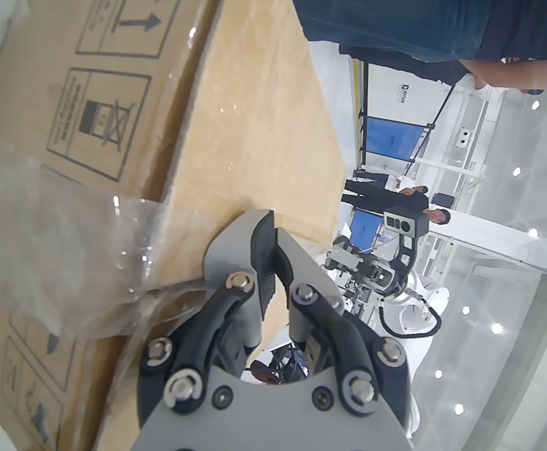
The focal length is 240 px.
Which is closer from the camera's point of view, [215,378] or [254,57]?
[215,378]

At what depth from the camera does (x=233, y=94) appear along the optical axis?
8.2 cm

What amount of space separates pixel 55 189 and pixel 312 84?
0.135m

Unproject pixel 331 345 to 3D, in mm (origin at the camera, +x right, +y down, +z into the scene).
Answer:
(17, 35, 69)

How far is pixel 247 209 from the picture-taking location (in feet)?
0.380

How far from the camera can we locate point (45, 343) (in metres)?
0.079

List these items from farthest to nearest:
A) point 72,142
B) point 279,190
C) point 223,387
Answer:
1. point 279,190
2. point 72,142
3. point 223,387

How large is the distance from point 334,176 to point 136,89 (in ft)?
0.729

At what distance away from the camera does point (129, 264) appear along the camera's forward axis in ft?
0.231

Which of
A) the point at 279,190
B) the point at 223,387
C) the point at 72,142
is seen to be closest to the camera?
the point at 223,387

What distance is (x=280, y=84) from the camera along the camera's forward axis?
0.353ft

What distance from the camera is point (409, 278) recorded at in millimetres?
400

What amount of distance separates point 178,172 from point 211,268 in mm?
41

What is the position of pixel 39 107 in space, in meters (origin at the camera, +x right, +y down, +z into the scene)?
(-0.097, -0.049, 0.092)

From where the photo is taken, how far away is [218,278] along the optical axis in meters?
0.095

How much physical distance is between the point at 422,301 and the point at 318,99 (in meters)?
0.385

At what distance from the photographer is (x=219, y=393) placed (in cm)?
5.8

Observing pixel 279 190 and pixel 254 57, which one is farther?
pixel 279 190

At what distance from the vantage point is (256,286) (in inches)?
3.47

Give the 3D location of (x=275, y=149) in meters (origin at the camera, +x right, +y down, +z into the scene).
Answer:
(0.001, -0.040, 0.124)

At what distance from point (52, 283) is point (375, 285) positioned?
382 millimetres

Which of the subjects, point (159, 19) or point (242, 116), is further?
point (242, 116)

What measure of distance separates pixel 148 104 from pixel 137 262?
47 mm
